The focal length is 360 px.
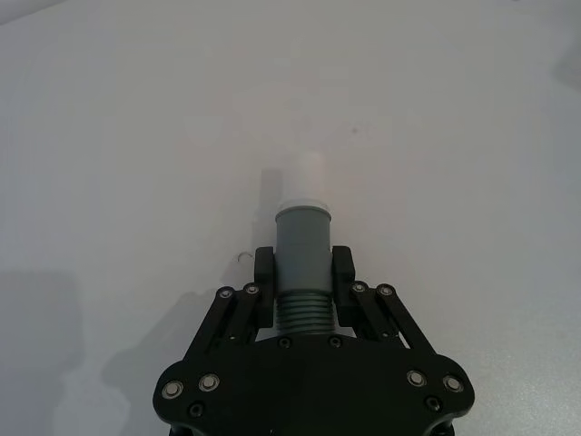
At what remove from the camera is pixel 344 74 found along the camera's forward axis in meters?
0.227

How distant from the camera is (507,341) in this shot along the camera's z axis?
158 mm

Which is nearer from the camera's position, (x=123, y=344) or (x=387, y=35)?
(x=123, y=344)

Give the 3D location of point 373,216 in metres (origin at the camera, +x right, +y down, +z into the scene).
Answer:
(0.044, -0.001, 0.186)

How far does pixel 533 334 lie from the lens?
159 millimetres

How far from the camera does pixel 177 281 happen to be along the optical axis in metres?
0.185

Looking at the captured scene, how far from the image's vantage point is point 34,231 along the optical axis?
199 mm

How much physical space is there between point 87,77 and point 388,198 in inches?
8.68

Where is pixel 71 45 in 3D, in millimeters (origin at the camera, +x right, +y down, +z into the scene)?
(-162, -129, 263)

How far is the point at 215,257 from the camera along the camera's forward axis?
0.189 metres

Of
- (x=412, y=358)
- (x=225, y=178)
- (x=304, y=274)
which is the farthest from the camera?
(x=225, y=178)

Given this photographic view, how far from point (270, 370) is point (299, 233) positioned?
0.218 feet

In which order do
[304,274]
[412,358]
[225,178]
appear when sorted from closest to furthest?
[412,358] → [304,274] → [225,178]

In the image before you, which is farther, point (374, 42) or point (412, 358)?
point (374, 42)

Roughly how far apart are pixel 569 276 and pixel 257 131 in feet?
0.590

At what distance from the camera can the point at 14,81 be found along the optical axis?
0.250 metres

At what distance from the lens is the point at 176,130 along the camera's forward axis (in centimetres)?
22.1

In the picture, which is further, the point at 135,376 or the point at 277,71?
the point at 277,71

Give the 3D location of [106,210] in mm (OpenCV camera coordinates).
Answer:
(-104, -5, 202)

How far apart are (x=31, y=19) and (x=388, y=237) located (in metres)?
0.320

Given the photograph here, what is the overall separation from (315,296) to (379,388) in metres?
0.054

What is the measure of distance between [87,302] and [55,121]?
129 millimetres

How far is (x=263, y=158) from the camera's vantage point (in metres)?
0.209
